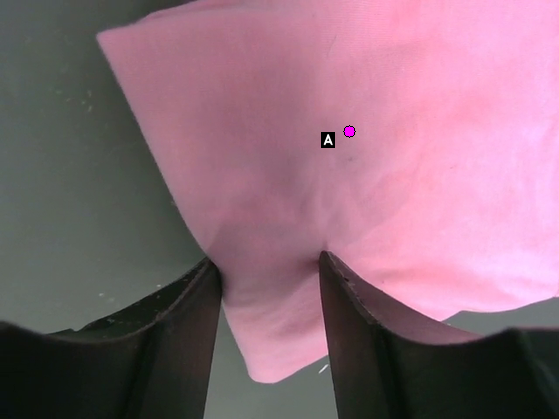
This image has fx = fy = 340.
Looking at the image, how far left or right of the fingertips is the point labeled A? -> right: 0.030 metres
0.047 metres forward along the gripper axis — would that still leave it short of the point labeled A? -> no
